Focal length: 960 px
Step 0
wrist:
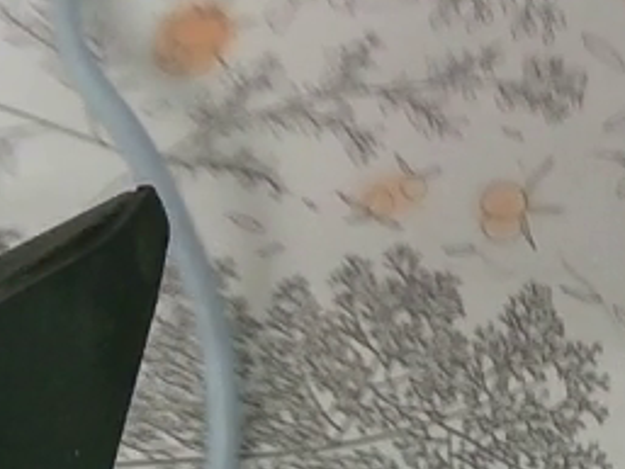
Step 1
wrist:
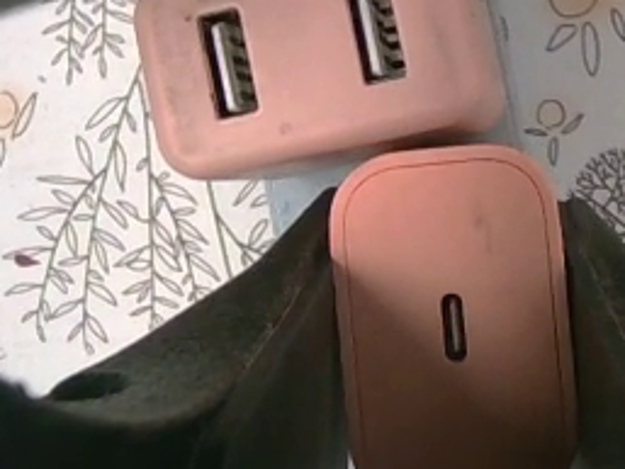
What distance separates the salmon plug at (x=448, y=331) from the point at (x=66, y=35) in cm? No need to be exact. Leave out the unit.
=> 12
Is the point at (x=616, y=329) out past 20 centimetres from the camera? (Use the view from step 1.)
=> no
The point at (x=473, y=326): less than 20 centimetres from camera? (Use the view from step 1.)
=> yes
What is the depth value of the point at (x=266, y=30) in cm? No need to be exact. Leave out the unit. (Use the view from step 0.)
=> 25
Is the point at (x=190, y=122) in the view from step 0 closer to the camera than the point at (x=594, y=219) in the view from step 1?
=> no
